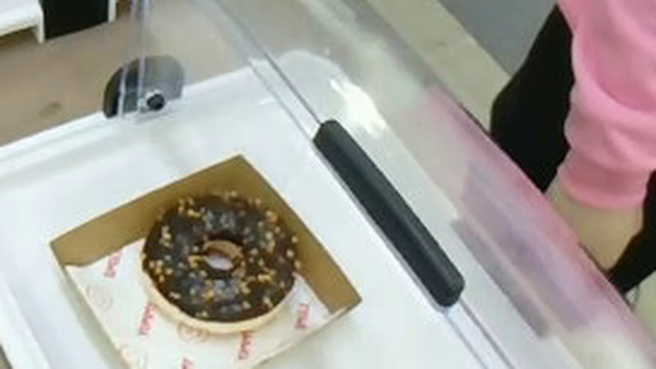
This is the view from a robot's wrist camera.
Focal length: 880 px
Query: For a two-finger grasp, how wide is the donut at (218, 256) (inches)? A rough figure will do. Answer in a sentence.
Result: Edge to edge, the donut at (218, 256) spans 4 inches.
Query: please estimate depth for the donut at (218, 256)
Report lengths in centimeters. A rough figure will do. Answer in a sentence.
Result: Looking through the camera, the donut at (218, 256) is about 52 centimeters away.
